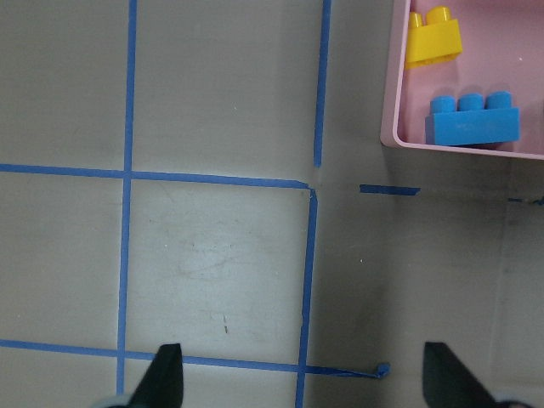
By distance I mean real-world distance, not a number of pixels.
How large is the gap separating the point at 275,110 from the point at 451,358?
1.316 ft

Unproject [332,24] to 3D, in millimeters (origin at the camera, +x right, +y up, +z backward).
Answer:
(71, 220, -479)

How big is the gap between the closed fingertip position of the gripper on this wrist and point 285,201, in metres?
0.34

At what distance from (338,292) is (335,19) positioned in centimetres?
33.8

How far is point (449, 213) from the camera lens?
19.30 inches

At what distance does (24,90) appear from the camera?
0.50 metres

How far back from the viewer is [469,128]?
44.9 cm

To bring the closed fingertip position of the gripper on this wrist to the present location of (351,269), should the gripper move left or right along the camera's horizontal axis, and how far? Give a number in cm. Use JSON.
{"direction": "right", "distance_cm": 8.6}

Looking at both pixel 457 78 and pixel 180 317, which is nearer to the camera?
pixel 457 78

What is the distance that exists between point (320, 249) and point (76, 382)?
37.3 cm

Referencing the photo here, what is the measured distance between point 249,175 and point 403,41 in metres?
0.23

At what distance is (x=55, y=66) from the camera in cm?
49.7

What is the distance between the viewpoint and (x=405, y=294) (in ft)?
1.64

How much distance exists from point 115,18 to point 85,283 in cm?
34.0

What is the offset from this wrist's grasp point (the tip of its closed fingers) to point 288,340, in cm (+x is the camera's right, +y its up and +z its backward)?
(0.6, -11.7, -35.1)

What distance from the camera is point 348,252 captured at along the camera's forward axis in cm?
49.9

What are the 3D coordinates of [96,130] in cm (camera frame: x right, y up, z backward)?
(-22.6, 9.6, -50.1)

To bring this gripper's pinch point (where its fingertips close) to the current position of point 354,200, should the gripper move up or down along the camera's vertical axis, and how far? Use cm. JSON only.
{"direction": "up", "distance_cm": 6.4}

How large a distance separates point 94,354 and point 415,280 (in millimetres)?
430

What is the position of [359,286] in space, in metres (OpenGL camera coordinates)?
(0.108, -0.102, -0.502)

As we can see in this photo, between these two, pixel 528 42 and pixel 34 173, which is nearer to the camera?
pixel 528 42

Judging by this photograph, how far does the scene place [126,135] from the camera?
50.0 cm

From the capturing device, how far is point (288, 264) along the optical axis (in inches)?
19.83

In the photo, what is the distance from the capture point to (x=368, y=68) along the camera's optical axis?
0.48 metres
